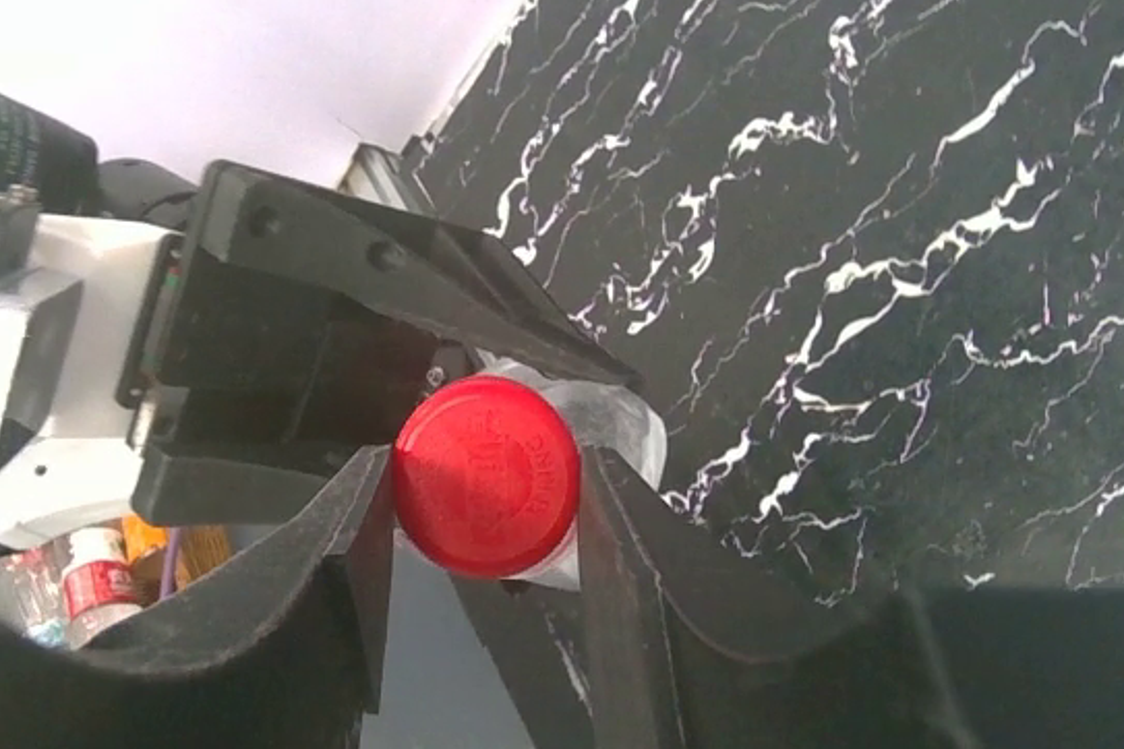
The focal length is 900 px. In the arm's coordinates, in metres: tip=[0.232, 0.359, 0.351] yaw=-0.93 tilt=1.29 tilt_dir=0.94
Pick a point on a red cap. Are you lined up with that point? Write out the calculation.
Red cap: pixel (485, 458)
Going straight down, the gripper lands at: (491, 459)
Error right in the image: about 0.006 m
Error up in the image: about -0.001 m
Image right, in the arm's axes = (cos(yaw), sin(yaw)) = (cos(-0.93), sin(-0.93)) = (0.598, -0.802)
Image up, in the arm's axes = (-sin(yaw), cos(yaw)) = (0.802, 0.598)
Move = error right * image right + error up * image up = 0.006 * (0.598, -0.802) + (-0.001) * (0.802, 0.598) = (0.003, -0.005) m
Goal = tip + move = (0.232, 0.359) + (0.003, -0.005) = (0.235, 0.354) m
Length of the move = sqrt(0.003^2 + (-0.005)^2) = 0.006 m
Lined up (within 0.02 m)? 0.006 < 0.02, so yes
